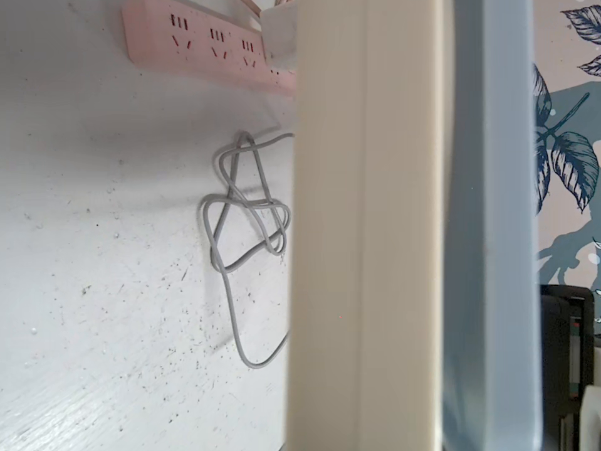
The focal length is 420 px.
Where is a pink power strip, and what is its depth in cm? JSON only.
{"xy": [178, 39], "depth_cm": 32.0}
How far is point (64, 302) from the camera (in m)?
0.256
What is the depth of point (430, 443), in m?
0.052
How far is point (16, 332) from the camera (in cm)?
23.2
